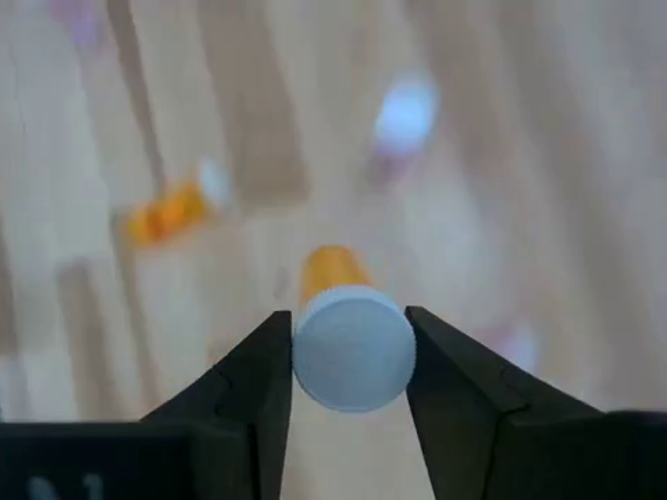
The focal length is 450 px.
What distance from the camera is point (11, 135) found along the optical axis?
0.285 meters

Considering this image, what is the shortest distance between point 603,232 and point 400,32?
0.171 m

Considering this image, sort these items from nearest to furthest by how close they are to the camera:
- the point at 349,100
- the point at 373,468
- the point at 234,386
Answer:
the point at 234,386 → the point at 373,468 → the point at 349,100

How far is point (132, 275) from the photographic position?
0.896 feet

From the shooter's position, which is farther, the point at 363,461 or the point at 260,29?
the point at 260,29

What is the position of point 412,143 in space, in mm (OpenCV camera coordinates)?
(47, -64, 276)

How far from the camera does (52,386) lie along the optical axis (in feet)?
0.876

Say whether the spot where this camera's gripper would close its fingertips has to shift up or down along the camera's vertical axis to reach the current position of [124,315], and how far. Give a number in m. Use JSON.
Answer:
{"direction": "down", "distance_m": 0.022}

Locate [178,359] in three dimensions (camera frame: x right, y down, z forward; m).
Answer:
(-0.095, 0.067, 0.267)

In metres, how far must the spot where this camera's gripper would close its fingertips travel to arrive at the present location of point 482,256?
0.181

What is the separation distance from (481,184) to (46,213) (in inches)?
10.87

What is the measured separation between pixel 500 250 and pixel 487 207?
27 mm

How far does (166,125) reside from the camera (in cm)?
28.3

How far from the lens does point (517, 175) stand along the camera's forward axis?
27.3 cm

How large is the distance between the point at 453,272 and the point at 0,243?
0.951ft

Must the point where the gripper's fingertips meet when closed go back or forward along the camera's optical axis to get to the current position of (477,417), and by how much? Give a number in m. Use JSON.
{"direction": "back", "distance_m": 0.041}

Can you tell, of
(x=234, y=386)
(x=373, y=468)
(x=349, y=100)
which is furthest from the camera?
(x=349, y=100)

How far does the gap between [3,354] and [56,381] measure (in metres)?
0.040

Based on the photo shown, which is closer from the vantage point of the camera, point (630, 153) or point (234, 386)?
point (234, 386)

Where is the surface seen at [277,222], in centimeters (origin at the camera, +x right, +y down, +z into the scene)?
(-3.5, -1.7, 27.4)

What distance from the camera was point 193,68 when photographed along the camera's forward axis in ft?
0.940

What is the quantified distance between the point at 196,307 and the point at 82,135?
13.9 cm

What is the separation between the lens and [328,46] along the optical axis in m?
0.285

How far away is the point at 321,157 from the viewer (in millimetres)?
278

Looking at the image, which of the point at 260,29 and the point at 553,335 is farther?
the point at 260,29

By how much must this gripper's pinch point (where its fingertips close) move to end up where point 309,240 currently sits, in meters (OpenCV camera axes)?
(-0.018, -0.024, 0.163)

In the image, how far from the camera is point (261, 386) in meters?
0.069
